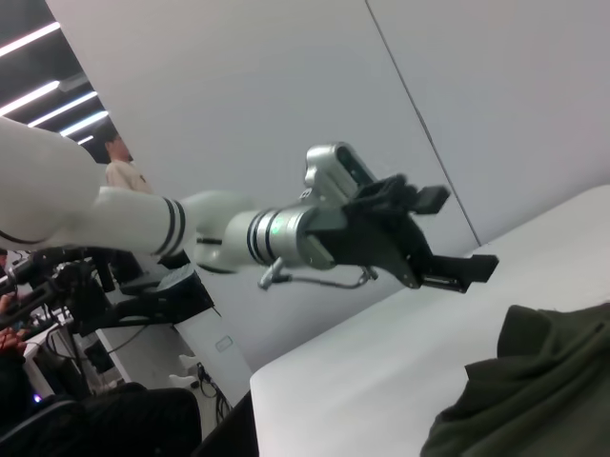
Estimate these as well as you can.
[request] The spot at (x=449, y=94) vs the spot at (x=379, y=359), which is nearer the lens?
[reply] spot at (x=379, y=359)
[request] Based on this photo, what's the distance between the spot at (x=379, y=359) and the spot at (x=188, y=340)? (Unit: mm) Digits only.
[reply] 1207
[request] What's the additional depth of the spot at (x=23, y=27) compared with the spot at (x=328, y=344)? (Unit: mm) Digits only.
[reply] 3313
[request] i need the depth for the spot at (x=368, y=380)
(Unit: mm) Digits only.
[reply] 629
